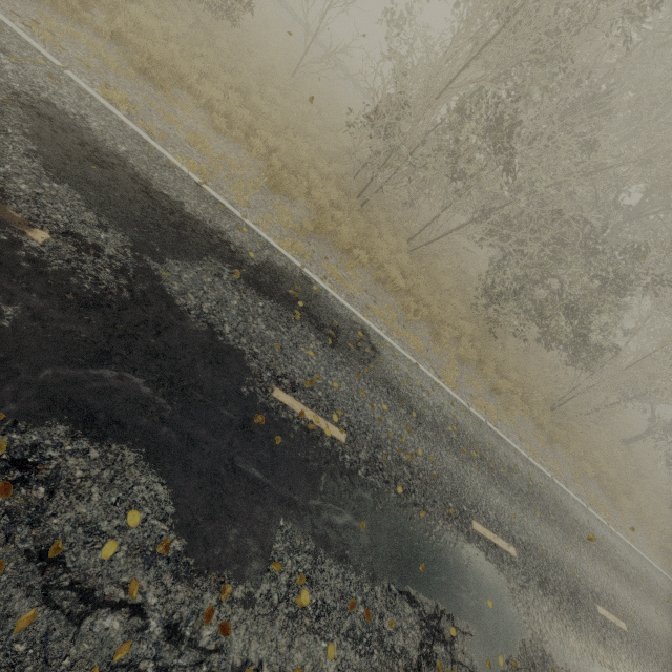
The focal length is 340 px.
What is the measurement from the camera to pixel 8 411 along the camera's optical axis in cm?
310

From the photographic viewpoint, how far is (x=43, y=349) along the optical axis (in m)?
3.52

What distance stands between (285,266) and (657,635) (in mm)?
14926

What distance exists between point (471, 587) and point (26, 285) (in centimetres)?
789

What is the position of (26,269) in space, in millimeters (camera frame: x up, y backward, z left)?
(756, -3809, 3505)

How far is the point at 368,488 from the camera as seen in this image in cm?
544

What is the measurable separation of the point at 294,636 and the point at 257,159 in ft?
34.8

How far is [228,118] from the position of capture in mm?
9945

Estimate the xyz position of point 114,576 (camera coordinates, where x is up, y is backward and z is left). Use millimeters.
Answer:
(-2157, -3008, 1979)

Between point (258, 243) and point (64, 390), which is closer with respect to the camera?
point (64, 390)

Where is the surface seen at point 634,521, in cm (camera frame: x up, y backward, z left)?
(-856, -1552, -1380)

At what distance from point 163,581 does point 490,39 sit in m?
11.4

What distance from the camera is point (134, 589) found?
9.98 feet

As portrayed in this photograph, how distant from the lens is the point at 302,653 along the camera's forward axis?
3.66 meters

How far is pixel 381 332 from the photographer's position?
8.80 metres

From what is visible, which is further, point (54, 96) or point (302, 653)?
point (54, 96)

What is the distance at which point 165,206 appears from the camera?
5859mm

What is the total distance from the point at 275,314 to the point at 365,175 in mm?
8548

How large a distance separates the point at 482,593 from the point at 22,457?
23.1 ft

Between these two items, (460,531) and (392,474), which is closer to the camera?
(392,474)

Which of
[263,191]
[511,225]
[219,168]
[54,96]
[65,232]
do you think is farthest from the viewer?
[511,225]

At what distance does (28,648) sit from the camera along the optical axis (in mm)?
2521

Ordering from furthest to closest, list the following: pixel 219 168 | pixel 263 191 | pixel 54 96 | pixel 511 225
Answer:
pixel 511 225
pixel 263 191
pixel 219 168
pixel 54 96
